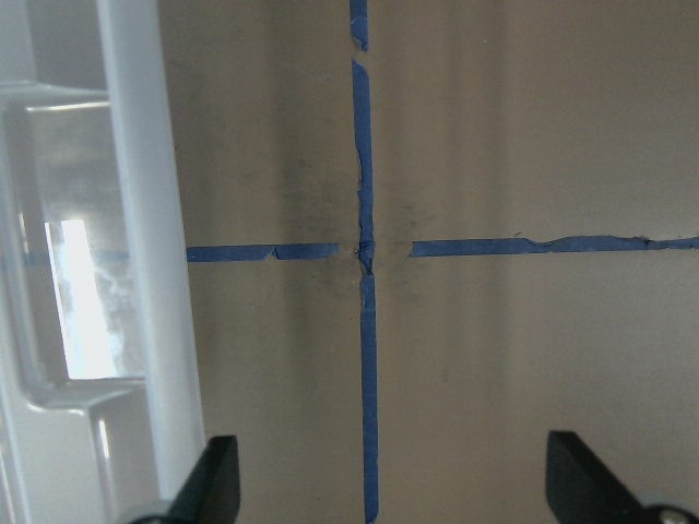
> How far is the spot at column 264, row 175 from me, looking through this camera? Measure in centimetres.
31.1 cm
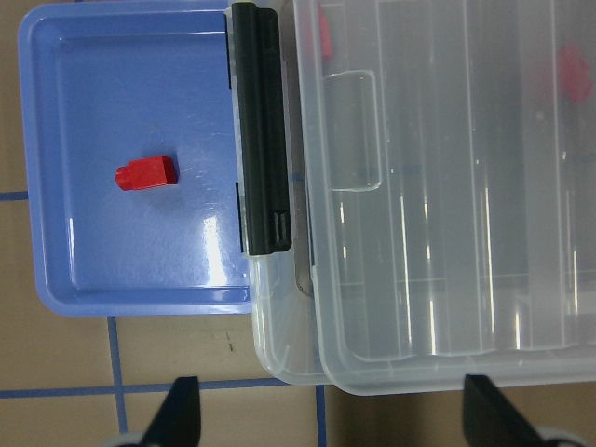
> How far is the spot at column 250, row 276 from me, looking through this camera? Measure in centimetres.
32.3 cm
